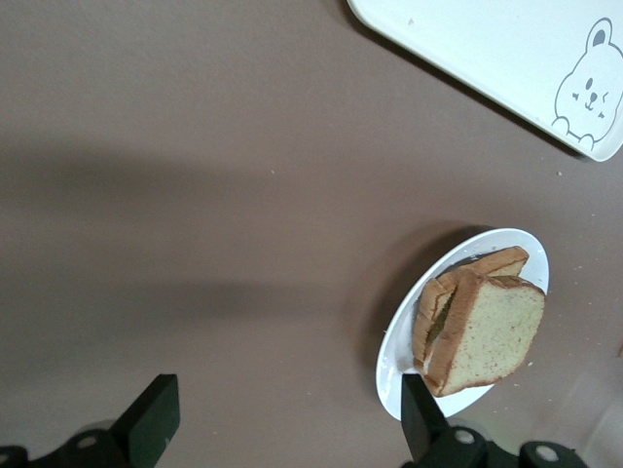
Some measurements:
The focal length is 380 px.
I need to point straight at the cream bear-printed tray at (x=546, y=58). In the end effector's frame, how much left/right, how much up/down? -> To line the gripper up with the cream bear-printed tray at (x=546, y=58) in its own frame, it should move 20.7 centimetres right and 20.0 centimetres up.
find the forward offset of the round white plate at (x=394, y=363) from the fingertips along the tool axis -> The round white plate at (x=394, y=363) lies ahead of the gripper tips, along the gripper axis, by 18.8 centimetres.
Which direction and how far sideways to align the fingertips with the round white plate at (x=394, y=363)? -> The arm's lateral step to align the jaws with the round white plate at (x=394, y=363) is 8.6 centimetres right.
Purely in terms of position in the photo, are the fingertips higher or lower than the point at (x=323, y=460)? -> The fingertips are higher in the photo.
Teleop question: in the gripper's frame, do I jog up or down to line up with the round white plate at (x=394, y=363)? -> For pointing at the round white plate at (x=394, y=363), the required vertical shift in gripper coordinates is down.
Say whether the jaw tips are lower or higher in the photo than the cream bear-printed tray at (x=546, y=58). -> In the photo, the jaw tips appear lower than the cream bear-printed tray at (x=546, y=58).
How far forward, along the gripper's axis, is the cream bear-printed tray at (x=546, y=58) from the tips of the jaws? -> Along where the gripper points, the separation between its tips and the cream bear-printed tray at (x=546, y=58) is 17.3 centimetres.
